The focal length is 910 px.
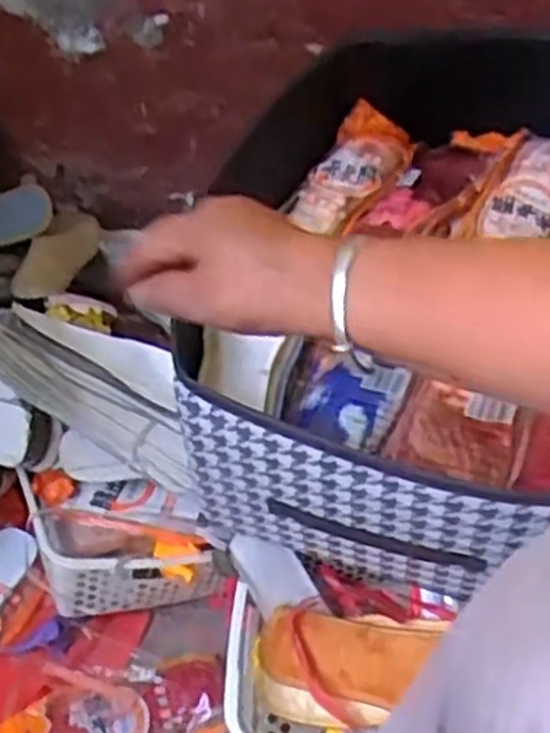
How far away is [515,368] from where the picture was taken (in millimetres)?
390

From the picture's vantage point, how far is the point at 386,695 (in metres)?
0.695

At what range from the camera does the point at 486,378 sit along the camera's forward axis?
400 millimetres

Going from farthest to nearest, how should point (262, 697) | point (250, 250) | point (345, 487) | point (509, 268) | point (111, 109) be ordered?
point (111, 109) → point (262, 697) → point (345, 487) → point (250, 250) → point (509, 268)

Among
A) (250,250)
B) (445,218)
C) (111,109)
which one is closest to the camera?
(250,250)

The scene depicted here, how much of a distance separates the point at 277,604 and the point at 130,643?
15.3 cm

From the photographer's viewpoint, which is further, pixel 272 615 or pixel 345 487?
pixel 272 615

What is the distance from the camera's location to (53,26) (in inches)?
41.03

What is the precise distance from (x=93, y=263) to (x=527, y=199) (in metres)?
0.498

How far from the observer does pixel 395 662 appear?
699mm

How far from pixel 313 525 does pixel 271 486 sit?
0.051 m

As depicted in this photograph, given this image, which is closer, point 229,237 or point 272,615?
point 229,237

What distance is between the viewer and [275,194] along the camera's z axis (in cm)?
91.6

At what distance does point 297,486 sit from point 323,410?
0.078 meters

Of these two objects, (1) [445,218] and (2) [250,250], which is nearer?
(2) [250,250]

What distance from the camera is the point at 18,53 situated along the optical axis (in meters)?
1.059

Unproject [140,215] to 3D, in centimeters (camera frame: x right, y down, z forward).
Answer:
(-17.4, -19.1, 119.8)

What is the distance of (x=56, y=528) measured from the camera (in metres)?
0.765

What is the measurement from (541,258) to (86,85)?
0.829m

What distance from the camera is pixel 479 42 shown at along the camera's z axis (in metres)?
0.805

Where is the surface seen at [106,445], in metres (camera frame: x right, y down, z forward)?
(-0.141, 0.067, 0.756)

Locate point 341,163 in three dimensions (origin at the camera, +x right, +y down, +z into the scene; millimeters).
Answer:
(59, -180, 845)

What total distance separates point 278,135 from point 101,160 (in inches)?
13.63
